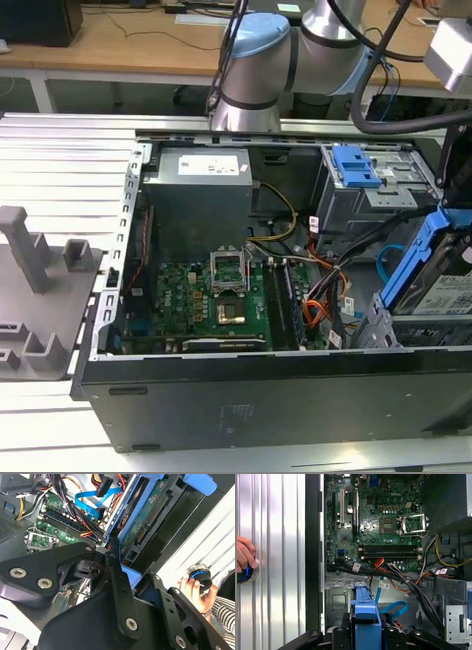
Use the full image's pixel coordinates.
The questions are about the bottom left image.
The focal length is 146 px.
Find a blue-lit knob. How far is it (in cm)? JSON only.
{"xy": [199, 576], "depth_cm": 40.3}
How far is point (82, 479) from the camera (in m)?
0.320
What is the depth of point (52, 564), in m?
0.078
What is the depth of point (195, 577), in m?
0.407
